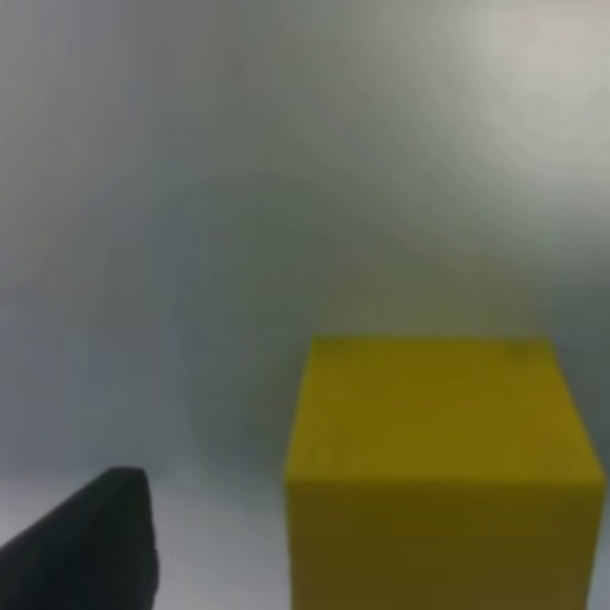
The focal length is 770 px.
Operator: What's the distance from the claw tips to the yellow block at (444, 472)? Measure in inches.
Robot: Estimated at 0.8 inches.
